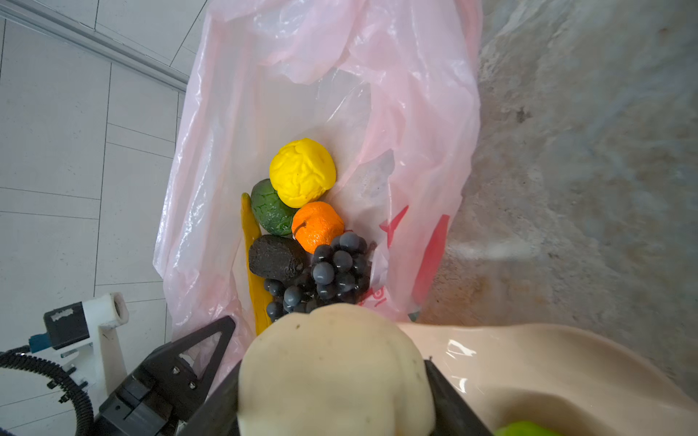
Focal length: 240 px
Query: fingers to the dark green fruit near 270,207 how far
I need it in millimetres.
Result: 224 mm
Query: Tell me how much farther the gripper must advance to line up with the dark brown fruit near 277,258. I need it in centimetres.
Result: 18.3 cm
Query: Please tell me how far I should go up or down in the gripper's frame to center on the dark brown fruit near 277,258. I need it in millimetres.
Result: down by 65 mm
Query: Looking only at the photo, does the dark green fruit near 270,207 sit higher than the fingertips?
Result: yes
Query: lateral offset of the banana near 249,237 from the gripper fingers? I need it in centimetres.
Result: left by 11.1 cm
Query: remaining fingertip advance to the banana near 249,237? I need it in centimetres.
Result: 22.7 cm
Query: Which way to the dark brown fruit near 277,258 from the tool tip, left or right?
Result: left
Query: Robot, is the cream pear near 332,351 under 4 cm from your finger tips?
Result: yes
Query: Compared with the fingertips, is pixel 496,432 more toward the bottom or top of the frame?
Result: bottom
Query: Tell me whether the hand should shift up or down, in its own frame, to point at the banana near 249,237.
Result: down
